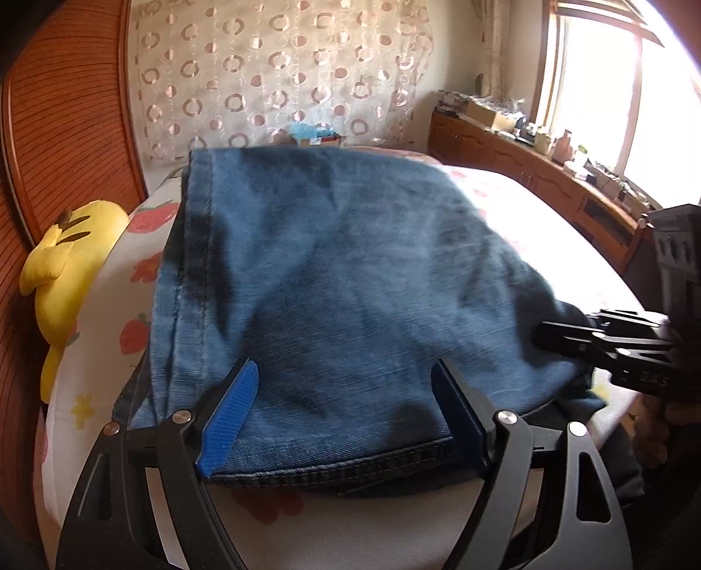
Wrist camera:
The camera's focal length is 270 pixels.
Seen from the camera, the point at (335, 204) lies further off than the point at (283, 278) by about 44 mm.
Measured from the camera, the pants at (333, 281) is 153 mm away.
The point at (335, 418) is at a depth of 103 mm.
The depth of the point at (483, 124) is 1369 mm.
Looking at the point at (152, 177) and the point at (464, 444), the one further back is the point at (152, 177).
The point at (436, 289) sits 162 mm from the camera.
